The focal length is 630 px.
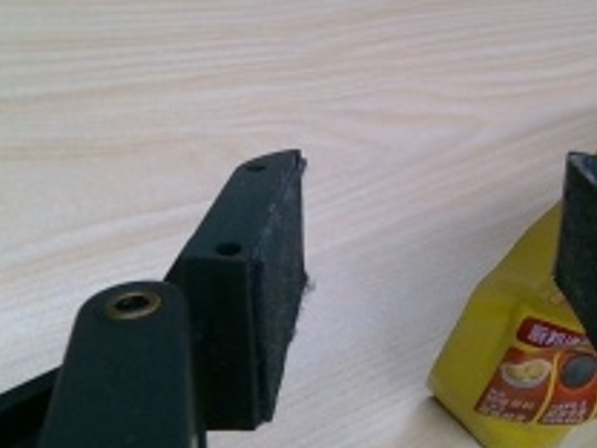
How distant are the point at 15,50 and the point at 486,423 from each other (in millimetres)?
203

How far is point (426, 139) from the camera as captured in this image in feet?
0.839

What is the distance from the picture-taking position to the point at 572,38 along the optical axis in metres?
0.347

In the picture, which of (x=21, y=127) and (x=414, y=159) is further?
(x=414, y=159)

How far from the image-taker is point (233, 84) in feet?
0.824

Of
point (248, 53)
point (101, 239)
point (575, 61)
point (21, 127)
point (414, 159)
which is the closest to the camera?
point (101, 239)

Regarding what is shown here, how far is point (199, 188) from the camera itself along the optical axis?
0.700 feet

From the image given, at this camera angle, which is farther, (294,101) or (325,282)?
(294,101)

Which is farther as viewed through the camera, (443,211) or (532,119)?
(532,119)

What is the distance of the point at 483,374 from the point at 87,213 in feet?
0.408

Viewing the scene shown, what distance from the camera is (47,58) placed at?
23.7 cm

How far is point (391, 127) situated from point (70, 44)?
0.414 feet

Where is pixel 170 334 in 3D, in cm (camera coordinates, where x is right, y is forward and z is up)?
(-1.3, 7.0, -1.2)

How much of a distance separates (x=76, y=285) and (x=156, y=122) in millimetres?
71

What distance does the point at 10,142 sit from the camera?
8.25 inches

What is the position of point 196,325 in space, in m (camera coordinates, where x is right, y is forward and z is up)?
(-0.012, 0.082, -0.013)

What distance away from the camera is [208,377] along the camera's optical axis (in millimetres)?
85

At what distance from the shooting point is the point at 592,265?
9.0 cm

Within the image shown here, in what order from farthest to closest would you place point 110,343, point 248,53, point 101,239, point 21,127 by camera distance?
point 248,53, point 21,127, point 101,239, point 110,343

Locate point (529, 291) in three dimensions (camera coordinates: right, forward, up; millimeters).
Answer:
(50, 129, -15)

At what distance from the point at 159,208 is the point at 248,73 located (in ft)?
0.264

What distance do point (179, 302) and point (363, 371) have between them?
0.381 ft

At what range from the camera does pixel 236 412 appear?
86mm
